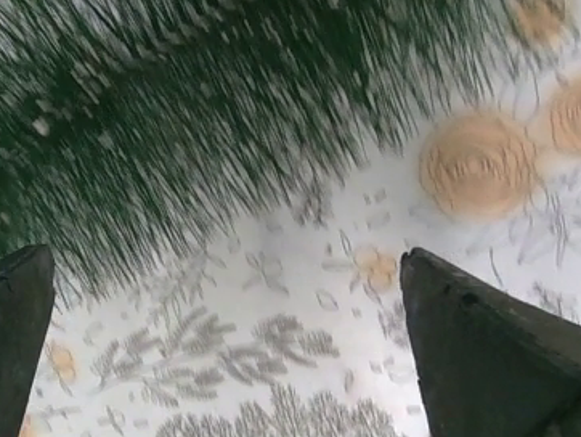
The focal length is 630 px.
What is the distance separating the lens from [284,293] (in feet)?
0.817

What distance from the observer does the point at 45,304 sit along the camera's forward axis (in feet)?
0.461

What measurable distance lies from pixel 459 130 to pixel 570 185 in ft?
0.135

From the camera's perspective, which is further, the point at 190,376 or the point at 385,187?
the point at 190,376

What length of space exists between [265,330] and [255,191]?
0.055m

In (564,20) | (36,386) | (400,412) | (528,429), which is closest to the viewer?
(528,429)

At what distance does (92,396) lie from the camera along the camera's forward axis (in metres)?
0.273

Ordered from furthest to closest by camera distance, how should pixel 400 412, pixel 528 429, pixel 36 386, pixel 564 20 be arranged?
pixel 36 386 > pixel 400 412 > pixel 564 20 > pixel 528 429

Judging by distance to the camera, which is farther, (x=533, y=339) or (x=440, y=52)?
(x=440, y=52)

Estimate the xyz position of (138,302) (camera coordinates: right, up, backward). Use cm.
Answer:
(-6.5, -3.6, -26.3)

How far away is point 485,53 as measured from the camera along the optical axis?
225mm

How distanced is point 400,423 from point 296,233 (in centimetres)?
8.1

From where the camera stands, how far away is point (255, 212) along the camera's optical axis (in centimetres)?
24.9

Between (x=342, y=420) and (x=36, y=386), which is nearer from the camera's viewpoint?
(x=342, y=420)

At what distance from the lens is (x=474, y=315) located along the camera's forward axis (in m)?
0.109

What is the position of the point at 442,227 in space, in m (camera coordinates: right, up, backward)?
(0.054, -0.003, -0.234)

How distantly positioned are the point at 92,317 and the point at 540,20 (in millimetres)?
211

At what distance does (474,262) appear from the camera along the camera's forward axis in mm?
233

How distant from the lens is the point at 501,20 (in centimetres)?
22.3

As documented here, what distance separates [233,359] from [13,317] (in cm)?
14.6

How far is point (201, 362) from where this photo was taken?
260 millimetres

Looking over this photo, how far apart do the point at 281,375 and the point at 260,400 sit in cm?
1.4

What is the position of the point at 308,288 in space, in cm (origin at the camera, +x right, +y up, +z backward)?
(0.6, -2.7, -24.7)
